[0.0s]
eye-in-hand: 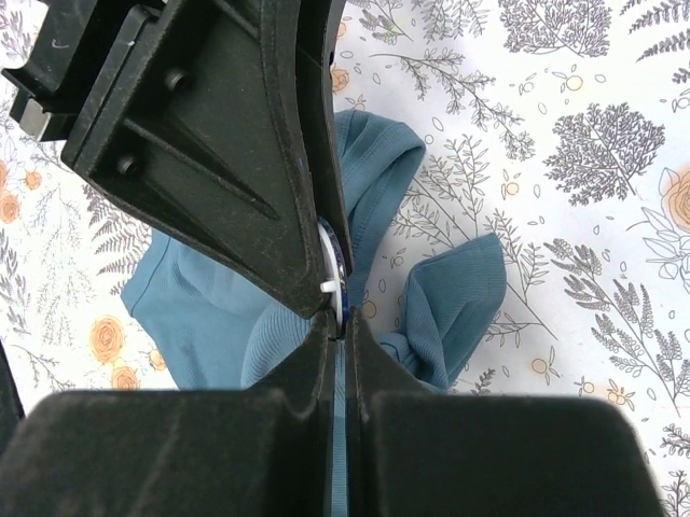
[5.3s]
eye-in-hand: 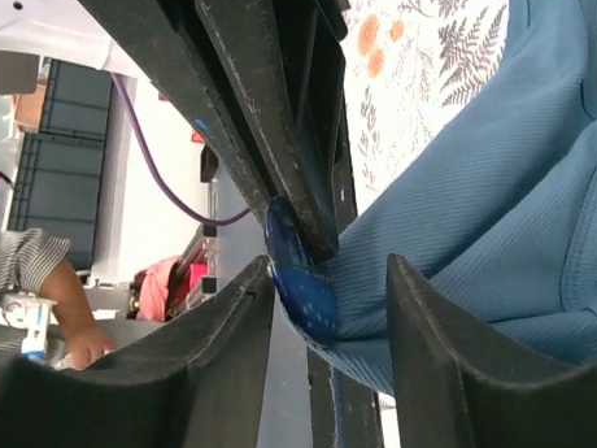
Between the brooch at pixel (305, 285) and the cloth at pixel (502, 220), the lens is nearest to the brooch.
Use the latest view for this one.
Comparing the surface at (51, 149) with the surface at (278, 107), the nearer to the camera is the surface at (278, 107).
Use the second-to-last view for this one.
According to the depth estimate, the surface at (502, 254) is 248 mm from the camera.
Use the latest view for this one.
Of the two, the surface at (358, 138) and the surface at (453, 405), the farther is the surface at (358, 138).
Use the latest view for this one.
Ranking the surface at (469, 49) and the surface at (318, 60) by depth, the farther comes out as the surface at (469, 49).
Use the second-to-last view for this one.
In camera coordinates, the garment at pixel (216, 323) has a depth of 308 mm.
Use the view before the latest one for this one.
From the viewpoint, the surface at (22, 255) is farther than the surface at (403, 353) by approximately 155 mm.
